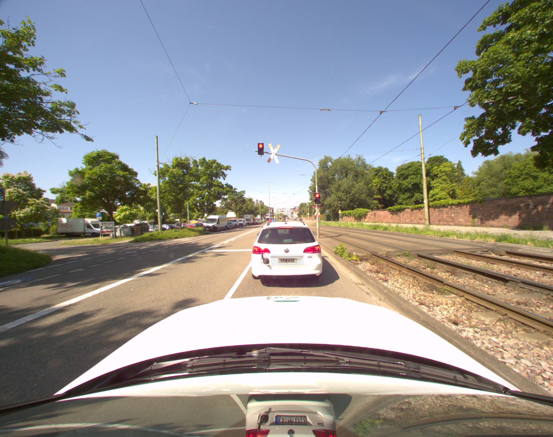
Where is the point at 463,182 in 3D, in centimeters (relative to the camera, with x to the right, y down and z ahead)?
(6408, -1202, 7240)

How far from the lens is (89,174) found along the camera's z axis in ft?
65.8

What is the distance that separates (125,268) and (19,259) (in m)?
5.52

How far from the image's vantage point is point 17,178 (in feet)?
93.1

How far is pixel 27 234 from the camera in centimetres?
3043

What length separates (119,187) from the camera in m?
23.7

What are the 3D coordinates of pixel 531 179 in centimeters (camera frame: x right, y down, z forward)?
(5766, -863, 4748)

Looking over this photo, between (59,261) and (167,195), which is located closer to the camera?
(59,261)

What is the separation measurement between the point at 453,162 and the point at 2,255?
10680cm

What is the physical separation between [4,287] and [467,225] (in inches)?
971

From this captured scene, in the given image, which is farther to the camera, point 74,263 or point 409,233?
point 409,233

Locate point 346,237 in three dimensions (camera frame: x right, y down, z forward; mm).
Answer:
(4331, 1303, 13577)

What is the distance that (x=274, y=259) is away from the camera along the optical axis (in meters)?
4.35

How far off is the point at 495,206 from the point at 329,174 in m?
42.3

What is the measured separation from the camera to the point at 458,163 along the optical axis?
73.8 m

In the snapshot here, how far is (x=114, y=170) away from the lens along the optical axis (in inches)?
856

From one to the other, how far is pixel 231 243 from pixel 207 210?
974 inches

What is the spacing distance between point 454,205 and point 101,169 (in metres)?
33.2

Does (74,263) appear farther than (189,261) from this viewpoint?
Yes

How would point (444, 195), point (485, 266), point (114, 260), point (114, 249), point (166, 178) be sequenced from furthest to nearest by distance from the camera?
point (444, 195)
point (166, 178)
point (114, 249)
point (114, 260)
point (485, 266)

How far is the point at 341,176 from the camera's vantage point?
172 ft

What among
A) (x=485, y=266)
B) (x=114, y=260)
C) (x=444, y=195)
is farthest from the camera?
(x=444, y=195)

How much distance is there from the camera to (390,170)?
76.9 metres
